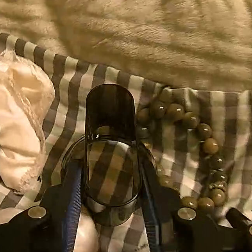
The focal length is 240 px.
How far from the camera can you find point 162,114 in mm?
175

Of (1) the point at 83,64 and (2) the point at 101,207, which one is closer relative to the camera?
(2) the point at 101,207

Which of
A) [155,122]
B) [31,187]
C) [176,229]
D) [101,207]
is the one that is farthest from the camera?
[155,122]

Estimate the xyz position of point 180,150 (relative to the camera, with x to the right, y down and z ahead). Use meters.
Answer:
(0.041, 0.018, 0.176)

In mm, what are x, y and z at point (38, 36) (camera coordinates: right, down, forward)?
(-79, -80, 197)

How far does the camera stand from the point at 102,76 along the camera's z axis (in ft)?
0.633

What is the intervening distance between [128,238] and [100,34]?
156 mm

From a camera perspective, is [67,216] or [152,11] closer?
[67,216]

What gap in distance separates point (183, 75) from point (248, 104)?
0.056m

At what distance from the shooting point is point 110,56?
0.635ft

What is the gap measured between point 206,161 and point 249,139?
3.9cm

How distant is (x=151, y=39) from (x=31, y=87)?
0.098 meters

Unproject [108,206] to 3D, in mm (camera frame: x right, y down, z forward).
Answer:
(-8, 40, 115)

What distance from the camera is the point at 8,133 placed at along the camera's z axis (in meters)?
0.149

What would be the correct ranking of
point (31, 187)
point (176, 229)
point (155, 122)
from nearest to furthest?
1. point (176, 229)
2. point (31, 187)
3. point (155, 122)

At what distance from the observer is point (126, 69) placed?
19.3 centimetres

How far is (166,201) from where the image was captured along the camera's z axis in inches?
3.66

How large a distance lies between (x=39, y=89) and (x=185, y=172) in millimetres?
122

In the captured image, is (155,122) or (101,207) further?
(155,122)

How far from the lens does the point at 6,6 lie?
0.195 m

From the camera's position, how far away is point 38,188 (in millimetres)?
156

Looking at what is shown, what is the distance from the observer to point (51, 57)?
7.69 inches

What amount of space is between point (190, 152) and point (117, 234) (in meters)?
0.079
